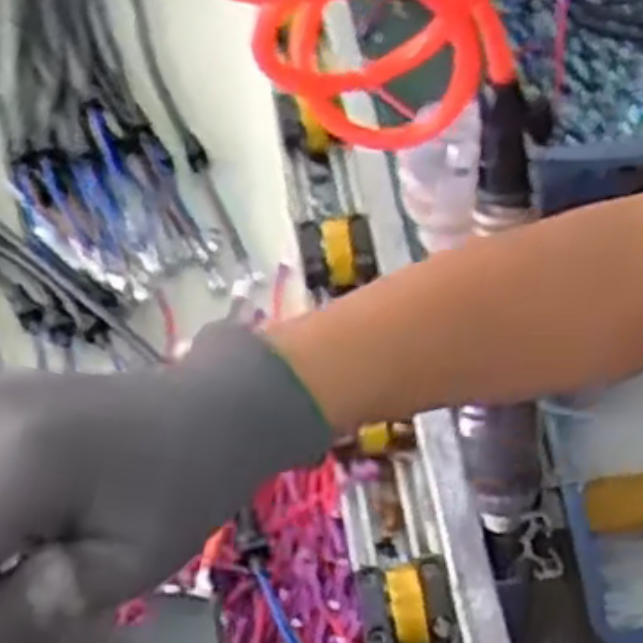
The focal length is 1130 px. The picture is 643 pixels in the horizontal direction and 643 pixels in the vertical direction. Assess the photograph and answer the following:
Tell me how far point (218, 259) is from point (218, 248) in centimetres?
1.2

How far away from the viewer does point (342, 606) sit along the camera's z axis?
652 millimetres

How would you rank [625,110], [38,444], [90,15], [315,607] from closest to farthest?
1. [38,444]
2. [315,607]
3. [625,110]
4. [90,15]

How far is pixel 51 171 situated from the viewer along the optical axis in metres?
0.935

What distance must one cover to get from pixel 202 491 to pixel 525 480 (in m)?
0.283

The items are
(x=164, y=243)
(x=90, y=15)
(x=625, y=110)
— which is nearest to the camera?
(x=625, y=110)

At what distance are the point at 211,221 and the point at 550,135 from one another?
0.937 feet

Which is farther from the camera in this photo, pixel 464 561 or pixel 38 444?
pixel 464 561

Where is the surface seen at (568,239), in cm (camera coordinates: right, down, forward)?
(9.5, -3.1, 43.1)

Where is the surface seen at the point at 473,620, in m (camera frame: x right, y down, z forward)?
(0.079, 0.156, 0.582)

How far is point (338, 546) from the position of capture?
684 mm

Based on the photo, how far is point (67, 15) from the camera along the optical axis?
1.084 metres

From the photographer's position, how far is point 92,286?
0.859 m

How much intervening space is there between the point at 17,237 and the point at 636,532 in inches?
20.36

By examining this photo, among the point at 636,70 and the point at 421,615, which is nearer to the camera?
the point at 421,615

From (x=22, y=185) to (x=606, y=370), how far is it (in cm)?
61.2

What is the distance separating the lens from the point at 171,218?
903 mm

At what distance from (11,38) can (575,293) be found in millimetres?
772

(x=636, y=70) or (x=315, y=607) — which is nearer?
(x=315, y=607)

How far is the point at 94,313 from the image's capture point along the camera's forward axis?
842mm

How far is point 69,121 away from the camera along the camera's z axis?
0.963 m

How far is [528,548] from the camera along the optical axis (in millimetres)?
631

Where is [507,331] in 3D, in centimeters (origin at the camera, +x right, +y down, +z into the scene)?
(7.0, 0.4, 42.5)
